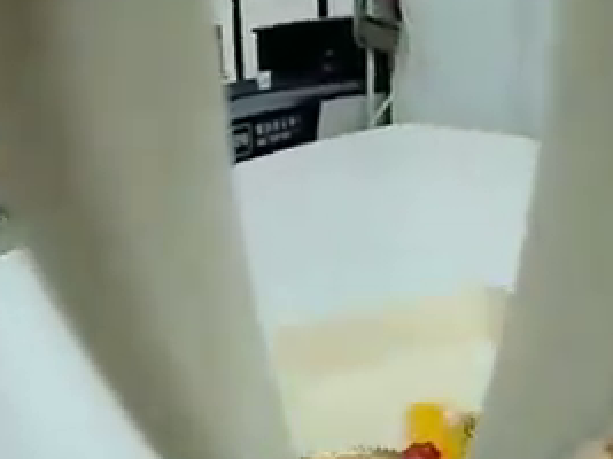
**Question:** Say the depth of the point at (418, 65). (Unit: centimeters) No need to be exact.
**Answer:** 239 cm

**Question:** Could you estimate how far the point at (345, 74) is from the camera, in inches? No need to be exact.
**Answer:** 100 in

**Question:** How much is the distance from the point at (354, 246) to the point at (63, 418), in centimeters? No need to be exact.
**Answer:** 25 cm

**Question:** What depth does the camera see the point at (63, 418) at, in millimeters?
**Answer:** 219 mm

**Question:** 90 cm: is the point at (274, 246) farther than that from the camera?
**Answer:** no

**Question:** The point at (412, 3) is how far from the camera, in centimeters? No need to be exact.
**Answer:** 229 cm

